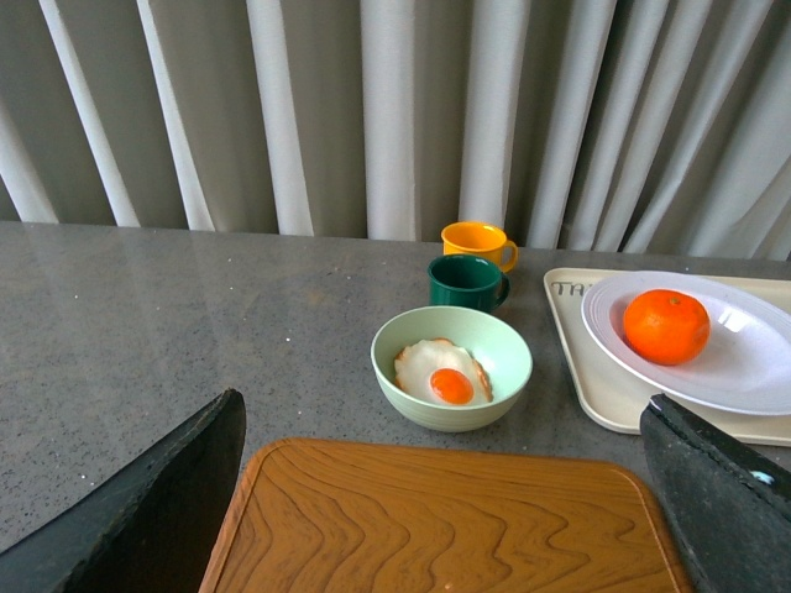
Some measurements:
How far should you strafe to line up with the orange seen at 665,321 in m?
0.236 m to the right
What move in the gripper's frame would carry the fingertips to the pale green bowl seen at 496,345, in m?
0.082 m to the right; 0.182 m down; 0.285 m forward
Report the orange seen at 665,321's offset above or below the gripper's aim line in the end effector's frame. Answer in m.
0.166 m down
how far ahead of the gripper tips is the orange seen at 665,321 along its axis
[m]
0.298 m
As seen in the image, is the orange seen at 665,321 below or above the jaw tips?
above
